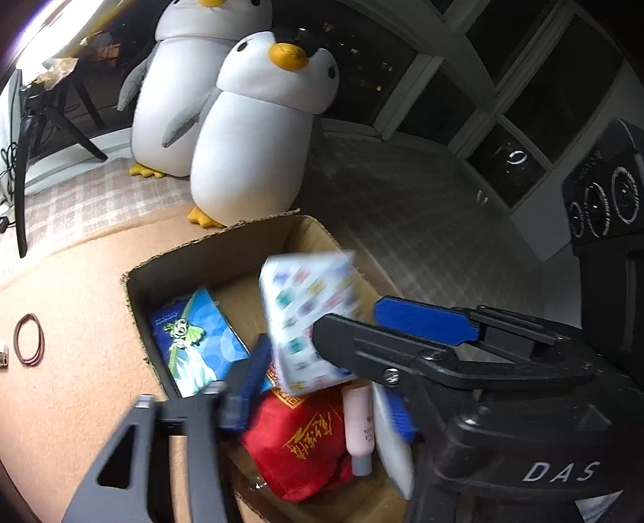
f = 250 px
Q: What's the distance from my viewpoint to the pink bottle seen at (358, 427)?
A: About 15 cm.
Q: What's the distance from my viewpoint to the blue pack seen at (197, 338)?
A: About 16 cm.
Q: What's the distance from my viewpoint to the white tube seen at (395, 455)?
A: About 14 cm.
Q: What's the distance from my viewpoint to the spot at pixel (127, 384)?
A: About 14 cm.
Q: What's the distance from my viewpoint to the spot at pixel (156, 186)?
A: About 26 cm.
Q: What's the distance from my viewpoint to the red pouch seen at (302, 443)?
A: About 13 cm.
